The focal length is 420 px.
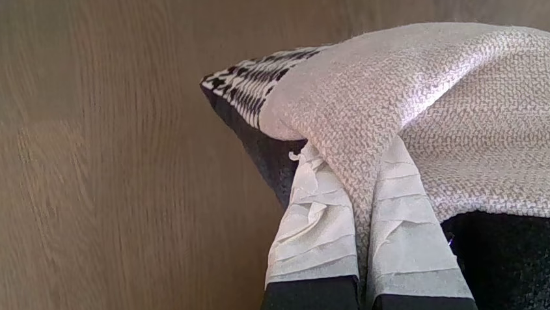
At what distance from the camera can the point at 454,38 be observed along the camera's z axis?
0.439 ft

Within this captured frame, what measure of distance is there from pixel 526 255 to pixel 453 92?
0.05m

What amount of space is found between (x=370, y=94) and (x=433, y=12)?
2.545 feet

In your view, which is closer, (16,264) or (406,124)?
(406,124)

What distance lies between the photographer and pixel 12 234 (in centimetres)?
56.2

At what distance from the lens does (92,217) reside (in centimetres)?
59.1

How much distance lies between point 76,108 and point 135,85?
0.08m

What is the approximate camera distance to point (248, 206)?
66.3cm

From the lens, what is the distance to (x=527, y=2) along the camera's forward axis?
867 millimetres

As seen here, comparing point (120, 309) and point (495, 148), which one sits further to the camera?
point (120, 309)

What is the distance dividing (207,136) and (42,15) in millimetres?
261

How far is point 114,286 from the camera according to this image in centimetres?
59.9

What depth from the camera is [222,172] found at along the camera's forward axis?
65.0 centimetres

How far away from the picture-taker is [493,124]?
5.06 inches

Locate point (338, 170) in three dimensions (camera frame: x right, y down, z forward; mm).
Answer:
(16, 4, 110)

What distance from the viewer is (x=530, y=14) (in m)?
0.88

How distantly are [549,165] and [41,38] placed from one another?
0.61 metres

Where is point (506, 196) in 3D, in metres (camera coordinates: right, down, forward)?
(0.066, 0.012, 0.117)

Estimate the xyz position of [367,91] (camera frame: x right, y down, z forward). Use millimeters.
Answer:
(26, -18, 119)

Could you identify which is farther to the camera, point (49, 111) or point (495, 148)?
point (49, 111)

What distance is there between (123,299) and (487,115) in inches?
23.06
